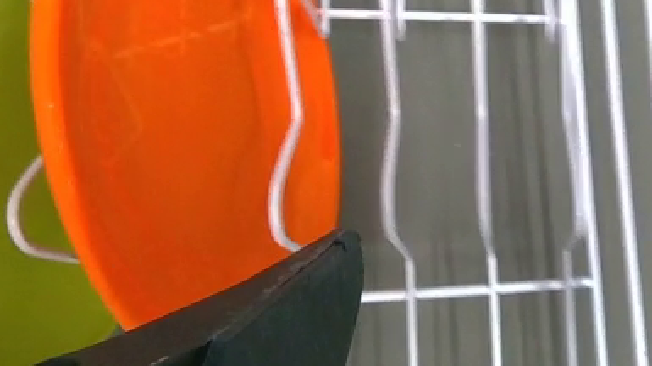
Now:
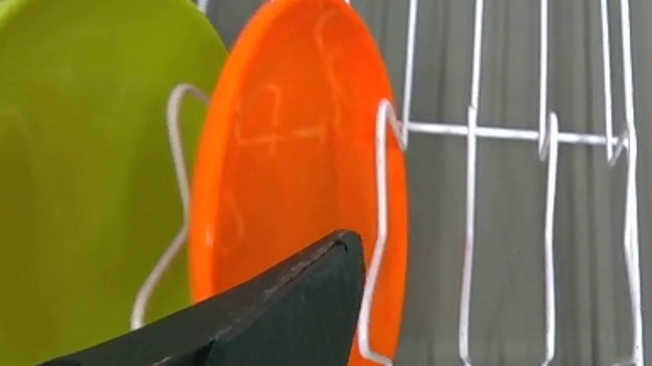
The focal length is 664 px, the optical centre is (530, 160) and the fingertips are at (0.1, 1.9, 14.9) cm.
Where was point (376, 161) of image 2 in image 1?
[279, 33]
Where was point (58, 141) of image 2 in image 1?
out of view
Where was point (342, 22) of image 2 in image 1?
out of view
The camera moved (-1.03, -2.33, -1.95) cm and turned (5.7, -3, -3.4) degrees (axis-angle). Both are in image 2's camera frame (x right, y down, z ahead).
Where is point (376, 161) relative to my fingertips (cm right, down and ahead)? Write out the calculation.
Same point in image 1: (279, 33)
Lens distortion: small
With the camera's turn undone = (279, 33) rotated by (-5.7, 3, 3.4) degrees = (327, 89)
Parallax in y = 89 - 161 = -72 px
Pixels from centre = 89 - 160 = -71 px
Depth = (focal length * move down - pixels from centre * move ahead) / parallax = (664 * (-2.33) - (-71) * (-1.95)) / (-72) = (-1547.12 - 138.45) / (-72) = -1685.57 / (-72) = 23.4 cm
Right of the camera = (x - centre x) * depth / focal length = (376 - 530) * 23.4 / 664 = -5.4 cm
Down from the camera = (y - centre y) * depth / focal length = (161 - 160) * 23.4 / 664 = 0.0 cm
Offset = (right, down, depth) - fingertips = (-5.4, 0.0, 23.4) - (0.1, 1.9, 14.9) = (-5.5, -1.9, 8.5) cm
Between the fingers? no
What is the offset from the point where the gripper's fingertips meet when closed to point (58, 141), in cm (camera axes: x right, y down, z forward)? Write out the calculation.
Same point in image 1: out of view, so can't triangulate
Depth ~ 16.6 cm
Right of the camera ~ -12.0 cm
Down from the camera ~ -0.5 cm
Offset = (right, down, depth) - fingertips = (-12.0, -0.5, 16.6) - (0.1, 1.9, 14.9) = (-12.1, -2.4, 1.7) cm
Between the fingers? no
